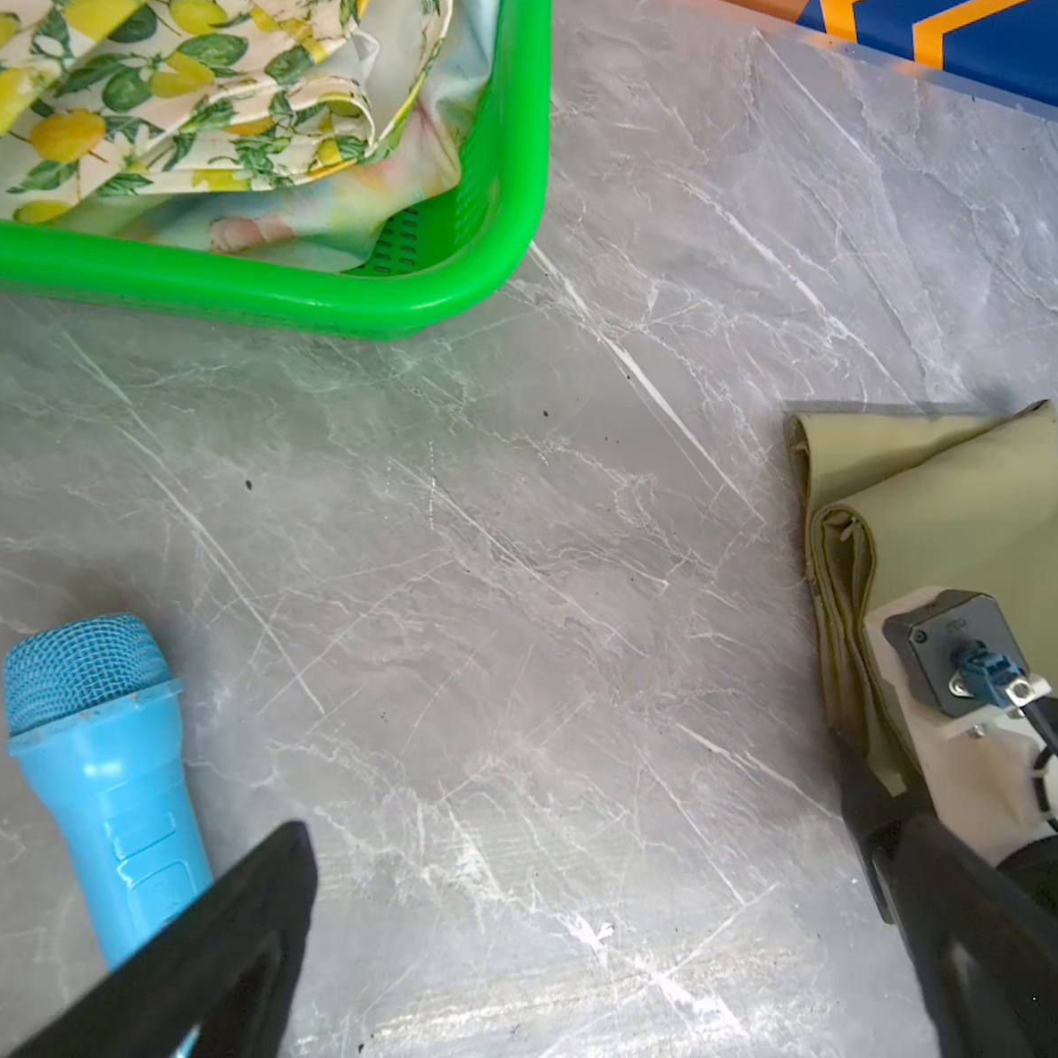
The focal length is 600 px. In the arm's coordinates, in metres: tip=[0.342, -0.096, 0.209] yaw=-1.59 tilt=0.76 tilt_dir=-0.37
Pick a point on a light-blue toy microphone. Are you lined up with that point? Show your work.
Light-blue toy microphone: at (88, 684)
Where the gripper would land if it went straight down: (485, 731)
Error right in the image ≈ -0.135 m
Error up in the image ≈ 0.023 m
Image right, in the arm's axes = (cos(yaw), sin(yaw)) = (cos(-1.59), sin(-1.59)) = (-0.019, -1.000)
Image up, in the arm's axes = (-sin(yaw), cos(yaw)) = (1.000, -0.019)
Move = error right × image right + error up × image up = -0.135 × (-0.019, -1.000) + 0.023 × (1.000, -0.019) = (0.026, 0.135) m
Target = tip + move = (0.342, -0.096) + (0.026, 0.135) = (0.368, 0.039) m
Distance to move = √(0.026² + 0.135²) = 0.137 m
Lined up (within 0.02 m)? 0.137 ≥ 0.02, so no
